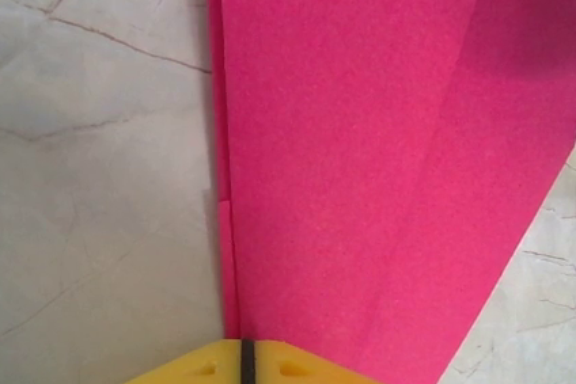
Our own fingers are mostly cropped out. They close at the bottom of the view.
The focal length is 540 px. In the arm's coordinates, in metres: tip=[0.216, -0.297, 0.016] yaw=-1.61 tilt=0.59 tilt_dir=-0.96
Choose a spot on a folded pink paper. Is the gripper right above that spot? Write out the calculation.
Folded pink paper: pixel (389, 113)
Where the gripper would land: (242, 365)
Gap right in the image: about 0.027 m
Gap up in the image: about 0.045 m
Image right, in the arm's axes = (cos(yaw), sin(yaw)) = (cos(-1.61), sin(-1.61)) = (-0.039, -0.999)
Image up, in the arm's axes = (-sin(yaw), cos(yaw)) = (0.999, -0.039)
Move = gap right * image right + gap up * image up = 0.027 * (-0.039, -0.999) + 0.045 * (0.999, -0.039) = (0.044, -0.029) m
Goal = tip + move = (0.216, -0.297) + (0.044, -0.029) = (0.260, -0.326) m
Distance to move = sqrt(0.044^2 + (-0.029)^2) = 0.053 m
Lined up (within 0.02 m)? 0.053 >= 0.02, so no
